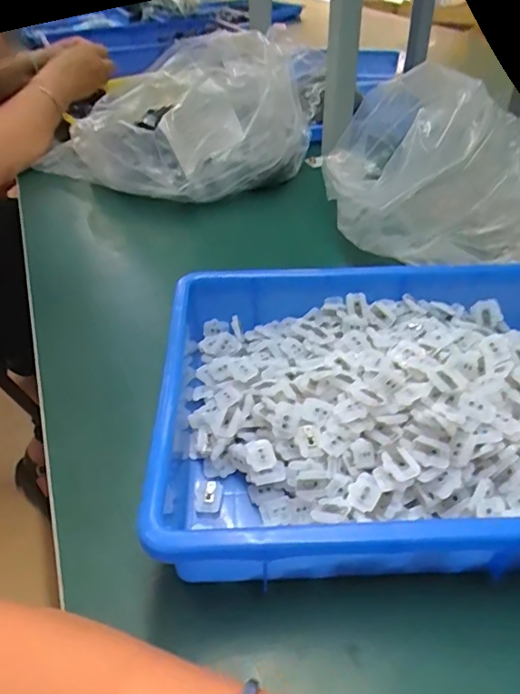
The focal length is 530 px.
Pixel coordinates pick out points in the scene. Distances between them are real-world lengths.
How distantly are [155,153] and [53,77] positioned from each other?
21.8 centimetres

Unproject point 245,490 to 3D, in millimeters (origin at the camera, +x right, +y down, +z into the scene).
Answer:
(-10, 93, 346)

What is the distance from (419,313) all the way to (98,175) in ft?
1.609

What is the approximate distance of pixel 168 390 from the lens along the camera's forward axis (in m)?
0.327

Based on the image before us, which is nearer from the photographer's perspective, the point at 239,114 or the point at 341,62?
the point at 239,114

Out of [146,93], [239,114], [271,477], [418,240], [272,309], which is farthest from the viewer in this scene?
[146,93]

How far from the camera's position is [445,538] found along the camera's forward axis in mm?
260

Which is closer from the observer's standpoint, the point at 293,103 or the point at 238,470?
the point at 238,470

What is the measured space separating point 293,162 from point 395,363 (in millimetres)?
473

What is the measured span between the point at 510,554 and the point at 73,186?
2.193 feet

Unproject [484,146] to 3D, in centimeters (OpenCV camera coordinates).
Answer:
(25.1, -22.5, 59.9)

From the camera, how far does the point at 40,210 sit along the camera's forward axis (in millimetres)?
668

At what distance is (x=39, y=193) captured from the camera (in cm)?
73.1

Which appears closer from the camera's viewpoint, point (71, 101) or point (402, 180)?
point (402, 180)

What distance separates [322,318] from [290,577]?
0.701 feet

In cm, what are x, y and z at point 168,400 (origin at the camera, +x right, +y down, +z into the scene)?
(-5.5, 3.2, 32.2)

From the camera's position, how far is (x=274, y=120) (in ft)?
2.184

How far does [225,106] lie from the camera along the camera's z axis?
25.17 inches

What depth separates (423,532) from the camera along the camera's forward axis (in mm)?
258

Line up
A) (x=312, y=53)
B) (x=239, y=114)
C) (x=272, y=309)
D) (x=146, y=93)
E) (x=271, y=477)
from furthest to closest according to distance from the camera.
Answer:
(x=312, y=53) → (x=146, y=93) → (x=239, y=114) → (x=272, y=309) → (x=271, y=477)

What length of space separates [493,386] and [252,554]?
0.192 meters

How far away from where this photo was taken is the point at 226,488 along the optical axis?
350 millimetres

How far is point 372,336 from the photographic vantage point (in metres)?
0.411
